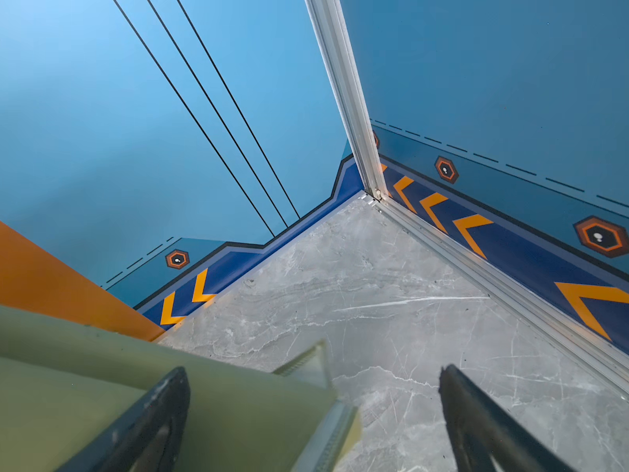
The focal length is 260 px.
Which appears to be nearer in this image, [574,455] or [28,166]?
[574,455]

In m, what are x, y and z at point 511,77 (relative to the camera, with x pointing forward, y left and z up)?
(0.257, -0.193, 0.146)

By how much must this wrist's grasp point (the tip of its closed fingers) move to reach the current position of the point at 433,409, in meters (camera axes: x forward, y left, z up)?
(0.224, -0.142, -0.144)

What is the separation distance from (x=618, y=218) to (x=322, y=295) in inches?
14.81

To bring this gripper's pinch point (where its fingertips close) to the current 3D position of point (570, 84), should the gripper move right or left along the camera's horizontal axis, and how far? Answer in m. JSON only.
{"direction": "right", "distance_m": 0.216}

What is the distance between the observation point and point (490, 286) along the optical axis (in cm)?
39.2

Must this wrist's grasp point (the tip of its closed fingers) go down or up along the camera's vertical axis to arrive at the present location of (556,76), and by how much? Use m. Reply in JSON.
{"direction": "up", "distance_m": 0.176}

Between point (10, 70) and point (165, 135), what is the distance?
18.3cm

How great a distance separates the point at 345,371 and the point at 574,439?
0.241 m

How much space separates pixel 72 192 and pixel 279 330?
399 mm

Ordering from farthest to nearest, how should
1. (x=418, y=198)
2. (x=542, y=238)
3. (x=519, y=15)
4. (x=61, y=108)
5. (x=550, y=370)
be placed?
(x=418, y=198) > (x=61, y=108) > (x=542, y=238) > (x=550, y=370) > (x=519, y=15)

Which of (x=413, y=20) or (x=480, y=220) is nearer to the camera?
(x=413, y=20)

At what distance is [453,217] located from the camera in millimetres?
472

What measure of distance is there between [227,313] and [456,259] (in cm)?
44.6

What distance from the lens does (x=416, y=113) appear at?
0.403 metres

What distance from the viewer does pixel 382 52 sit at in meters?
0.393

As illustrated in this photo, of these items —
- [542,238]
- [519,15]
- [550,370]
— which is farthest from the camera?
[542,238]

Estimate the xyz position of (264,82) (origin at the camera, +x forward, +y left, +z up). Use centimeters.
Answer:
(46.4, 8.9, 25.5)

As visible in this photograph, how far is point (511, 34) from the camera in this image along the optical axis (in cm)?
23.6

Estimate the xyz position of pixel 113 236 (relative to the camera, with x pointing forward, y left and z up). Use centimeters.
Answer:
(48.0, 36.6, 0.0)

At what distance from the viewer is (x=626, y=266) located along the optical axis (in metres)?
0.264

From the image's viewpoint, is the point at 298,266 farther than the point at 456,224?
Yes

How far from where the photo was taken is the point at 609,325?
31.6 cm

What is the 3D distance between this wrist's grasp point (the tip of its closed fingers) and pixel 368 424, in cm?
30.3

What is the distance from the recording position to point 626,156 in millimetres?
215

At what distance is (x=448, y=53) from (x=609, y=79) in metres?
0.152

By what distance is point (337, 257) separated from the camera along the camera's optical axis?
529mm
